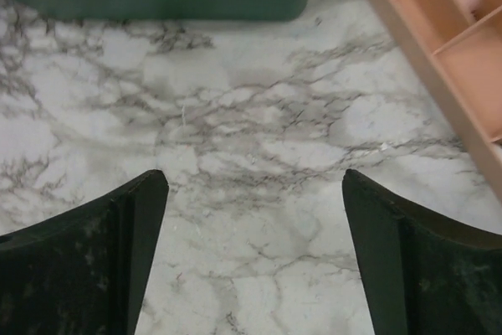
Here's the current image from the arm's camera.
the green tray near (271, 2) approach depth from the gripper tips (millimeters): 174
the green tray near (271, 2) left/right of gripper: right
